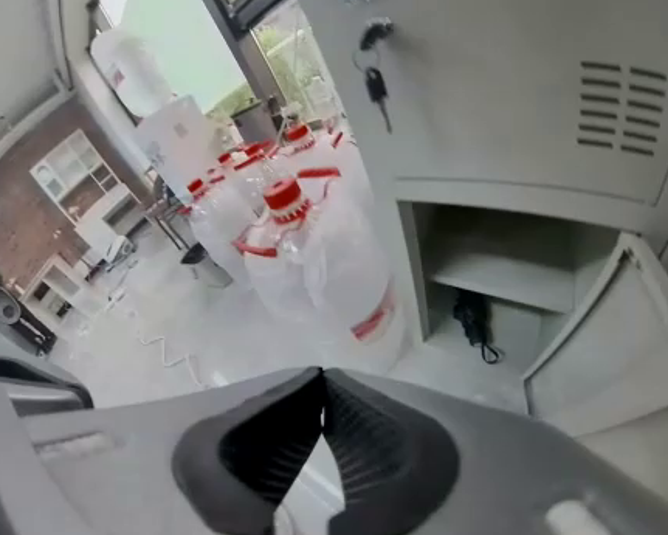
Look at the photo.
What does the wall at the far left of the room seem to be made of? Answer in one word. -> Brick
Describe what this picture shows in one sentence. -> A gripper with dark fingers faces several large clear jugs with red caps beside a grey metal locker with an open lower compartment, with a cluttered room behind.
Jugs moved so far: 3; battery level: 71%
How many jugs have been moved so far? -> 3 jugs
Distance of the spot located at (476, 323) from the lens (cm)? Round it. -> 51
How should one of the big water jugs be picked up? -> By the handle at its neck
